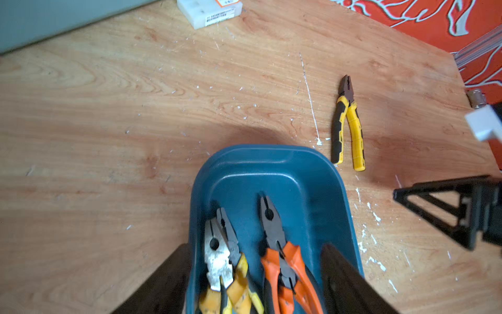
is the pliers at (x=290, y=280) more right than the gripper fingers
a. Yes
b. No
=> a
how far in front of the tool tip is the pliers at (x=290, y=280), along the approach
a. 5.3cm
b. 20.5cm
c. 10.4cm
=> a
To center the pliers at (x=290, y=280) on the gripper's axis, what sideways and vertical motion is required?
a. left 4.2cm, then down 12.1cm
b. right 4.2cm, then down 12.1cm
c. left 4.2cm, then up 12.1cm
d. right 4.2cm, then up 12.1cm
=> b
